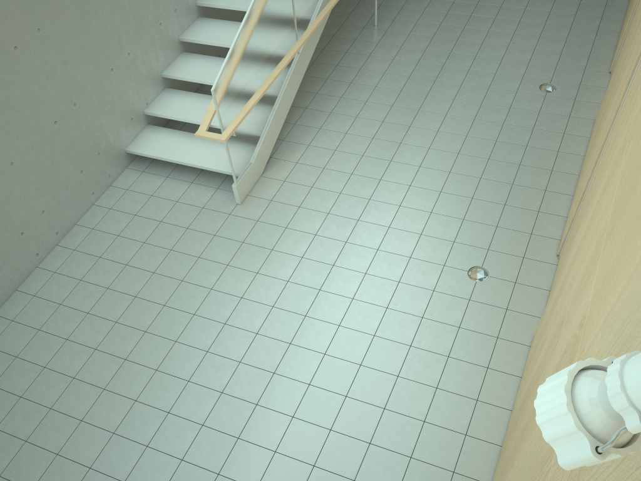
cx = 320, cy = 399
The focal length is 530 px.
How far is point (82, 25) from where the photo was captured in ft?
16.3

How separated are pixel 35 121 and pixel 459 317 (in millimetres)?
4202

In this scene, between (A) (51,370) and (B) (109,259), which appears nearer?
(A) (51,370)

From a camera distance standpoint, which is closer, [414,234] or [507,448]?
[507,448]

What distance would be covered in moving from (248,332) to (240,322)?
15cm

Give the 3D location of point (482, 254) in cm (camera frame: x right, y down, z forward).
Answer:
(150, -134, 491)

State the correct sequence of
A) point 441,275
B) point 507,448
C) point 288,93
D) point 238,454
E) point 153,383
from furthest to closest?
1. point 288,93
2. point 441,275
3. point 153,383
4. point 238,454
5. point 507,448

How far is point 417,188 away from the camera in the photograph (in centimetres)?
545

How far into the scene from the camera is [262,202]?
554 cm

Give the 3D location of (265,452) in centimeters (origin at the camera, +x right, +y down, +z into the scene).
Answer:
(-42, 40, 406)

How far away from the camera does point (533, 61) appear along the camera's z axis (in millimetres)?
6457

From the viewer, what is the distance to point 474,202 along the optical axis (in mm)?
5277

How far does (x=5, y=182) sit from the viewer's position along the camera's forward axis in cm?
474

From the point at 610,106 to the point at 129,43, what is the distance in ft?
15.4

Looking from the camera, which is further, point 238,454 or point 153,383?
point 153,383

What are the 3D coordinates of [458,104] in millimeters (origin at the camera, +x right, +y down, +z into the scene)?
(1592, -3407, 6134)

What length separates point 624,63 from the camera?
424 cm

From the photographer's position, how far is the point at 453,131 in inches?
232

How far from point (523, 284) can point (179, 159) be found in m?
3.82

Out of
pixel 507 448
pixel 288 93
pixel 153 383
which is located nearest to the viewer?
pixel 507 448

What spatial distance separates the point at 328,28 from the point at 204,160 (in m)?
3.24

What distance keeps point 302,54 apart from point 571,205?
329 cm

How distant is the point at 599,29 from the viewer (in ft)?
22.0
